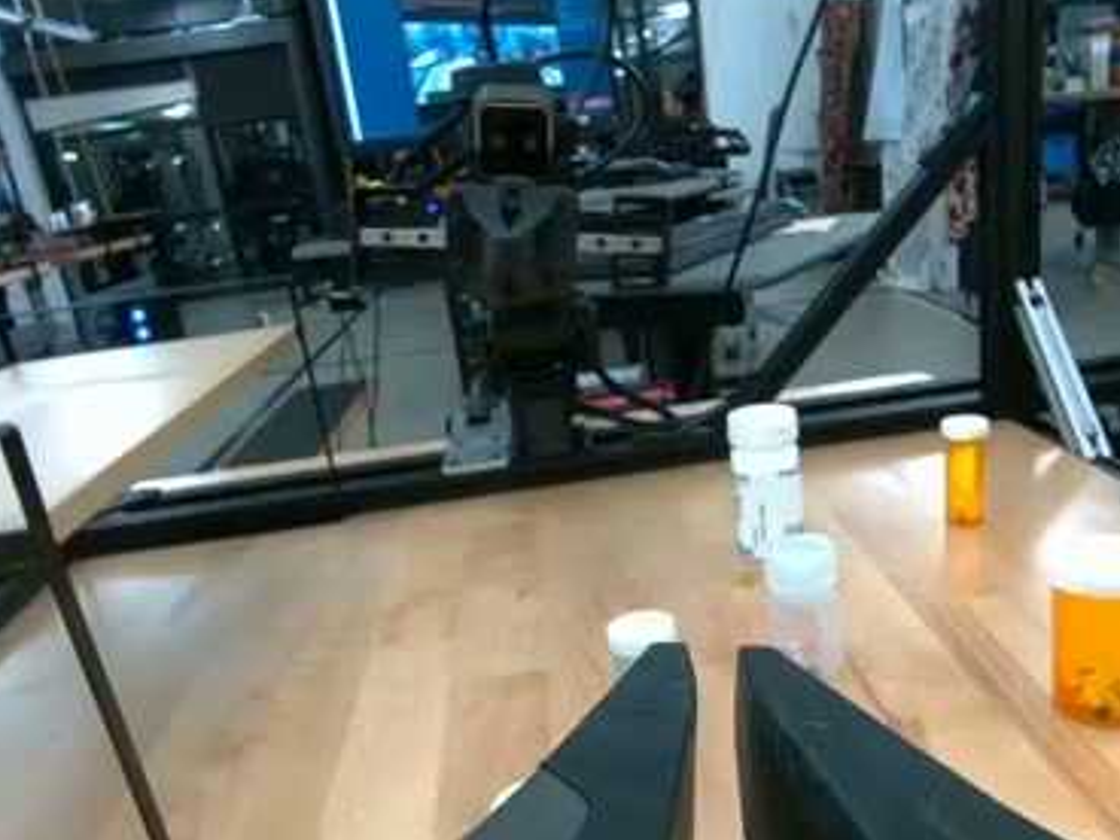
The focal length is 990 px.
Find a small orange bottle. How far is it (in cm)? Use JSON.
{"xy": [963, 427], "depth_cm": 57.2}
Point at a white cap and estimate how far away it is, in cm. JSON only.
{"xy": [1106, 564], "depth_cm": 37.5}
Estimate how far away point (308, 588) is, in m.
0.622
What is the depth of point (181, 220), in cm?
418.5
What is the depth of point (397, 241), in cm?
56.1
